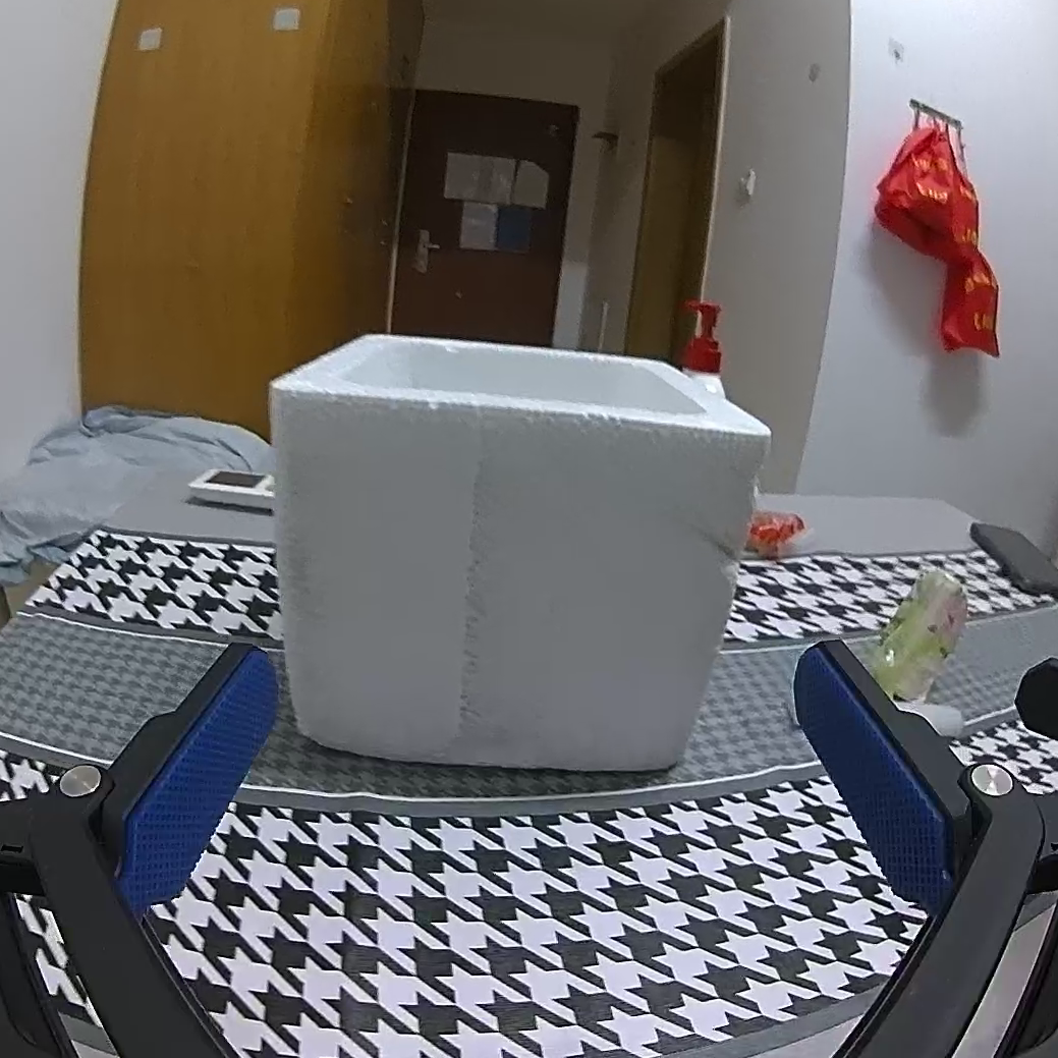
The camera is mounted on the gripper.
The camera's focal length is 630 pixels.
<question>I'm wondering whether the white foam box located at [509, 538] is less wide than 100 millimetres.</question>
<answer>no</answer>
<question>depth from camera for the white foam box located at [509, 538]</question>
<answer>about 21.5 centimetres</answer>
